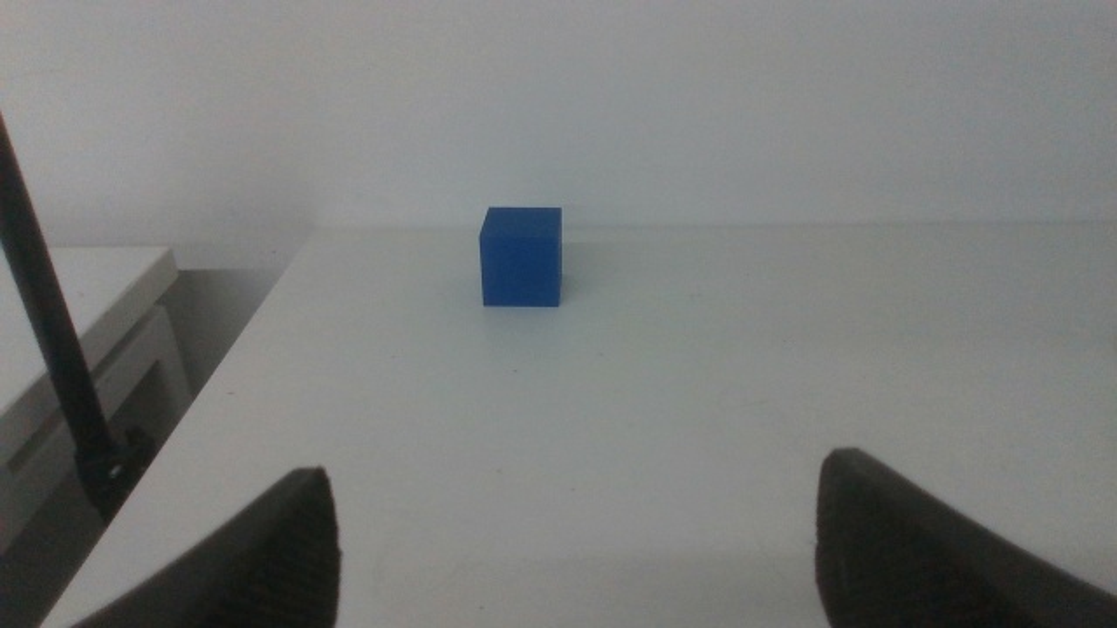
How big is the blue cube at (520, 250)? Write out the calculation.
True span ≈ 6.7 cm
Opposite edges: (520, 208), (520, 306)
Span in the image = 306 - 208 = 98 px
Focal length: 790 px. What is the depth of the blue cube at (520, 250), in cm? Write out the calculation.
Depth = focal length * true span / span in the image = 790 * 6.7 / 98 = 54.0 cm
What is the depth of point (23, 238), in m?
0.391
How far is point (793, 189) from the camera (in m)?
0.638
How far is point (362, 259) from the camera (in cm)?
61.3
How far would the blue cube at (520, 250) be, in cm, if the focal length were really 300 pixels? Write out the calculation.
Depth = focal length * true span / span in the image = 300 * 6.7 / 98 = 20.5 cm
